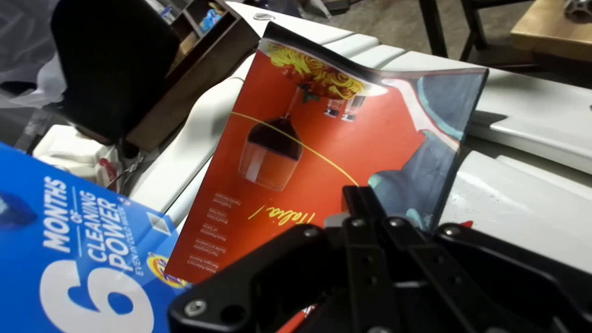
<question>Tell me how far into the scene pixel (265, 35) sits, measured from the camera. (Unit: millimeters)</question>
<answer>Maybe 357 millimeters.</answer>
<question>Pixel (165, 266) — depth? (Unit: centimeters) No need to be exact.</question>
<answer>36 centimeters from the camera.</answer>
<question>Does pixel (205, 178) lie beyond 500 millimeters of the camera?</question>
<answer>No</answer>
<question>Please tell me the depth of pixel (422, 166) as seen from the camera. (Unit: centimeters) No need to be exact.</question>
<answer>Looks like 29 centimeters.</answer>
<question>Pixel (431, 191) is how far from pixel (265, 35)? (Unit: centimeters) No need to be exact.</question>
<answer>Looks like 23 centimeters.</answer>
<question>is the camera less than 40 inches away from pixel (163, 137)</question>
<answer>Yes</answer>
